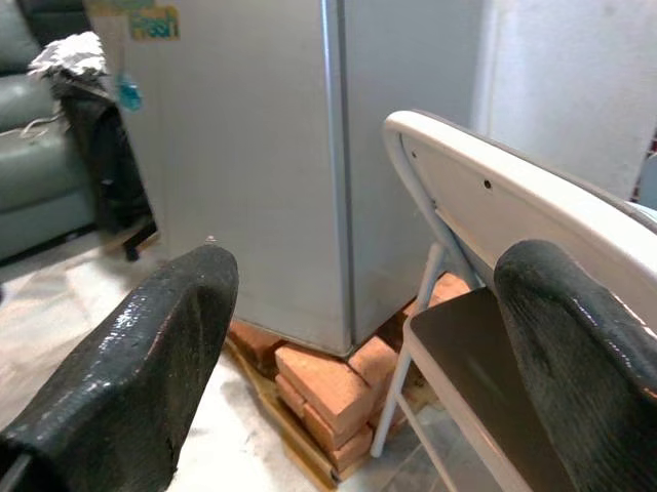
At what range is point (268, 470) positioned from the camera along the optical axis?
837mm

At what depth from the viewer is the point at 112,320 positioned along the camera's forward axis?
65 millimetres

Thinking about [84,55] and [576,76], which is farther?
[84,55]

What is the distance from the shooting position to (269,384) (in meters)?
0.986

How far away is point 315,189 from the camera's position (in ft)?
2.072

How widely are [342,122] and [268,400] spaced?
64.0 cm

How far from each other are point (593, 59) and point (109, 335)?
0.821 metres

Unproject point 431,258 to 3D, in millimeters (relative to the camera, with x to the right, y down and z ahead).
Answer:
(153, 28, 622)

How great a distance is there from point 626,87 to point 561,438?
76.5 centimetres

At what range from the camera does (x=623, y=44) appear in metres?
0.634

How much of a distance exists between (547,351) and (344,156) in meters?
0.539

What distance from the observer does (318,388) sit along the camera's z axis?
2.522 ft

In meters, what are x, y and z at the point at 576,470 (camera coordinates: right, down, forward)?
(0.043, 0.041, 0.073)

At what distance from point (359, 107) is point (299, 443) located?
65.2 centimetres

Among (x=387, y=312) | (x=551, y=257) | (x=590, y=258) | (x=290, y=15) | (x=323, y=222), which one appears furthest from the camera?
(x=387, y=312)

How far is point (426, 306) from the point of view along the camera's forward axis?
650 mm

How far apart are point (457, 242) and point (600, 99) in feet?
1.197

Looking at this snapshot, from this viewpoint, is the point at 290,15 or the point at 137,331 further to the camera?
the point at 290,15

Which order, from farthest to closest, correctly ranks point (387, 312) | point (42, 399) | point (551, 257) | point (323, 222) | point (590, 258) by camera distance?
1. point (387, 312)
2. point (323, 222)
3. point (590, 258)
4. point (551, 257)
5. point (42, 399)

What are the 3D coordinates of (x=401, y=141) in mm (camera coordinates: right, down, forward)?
(80, -108, 458)

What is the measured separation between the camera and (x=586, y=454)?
0.069 m

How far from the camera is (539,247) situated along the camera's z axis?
91 millimetres

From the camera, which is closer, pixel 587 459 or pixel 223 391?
pixel 587 459
